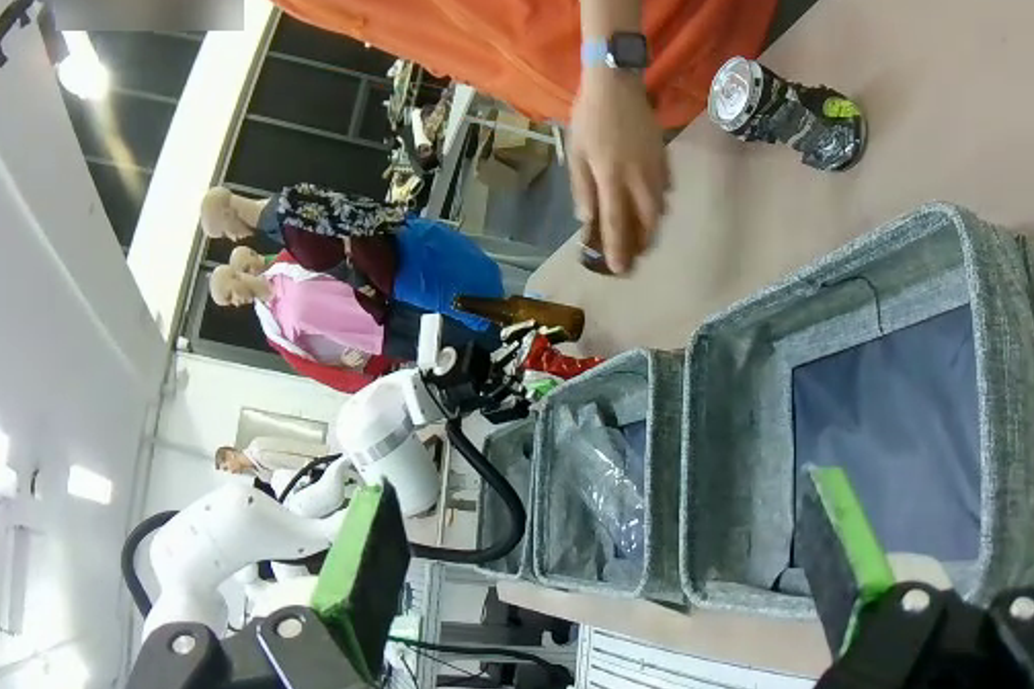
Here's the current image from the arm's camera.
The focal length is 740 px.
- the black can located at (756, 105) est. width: 48 millimetres
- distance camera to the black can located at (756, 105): 519 millimetres
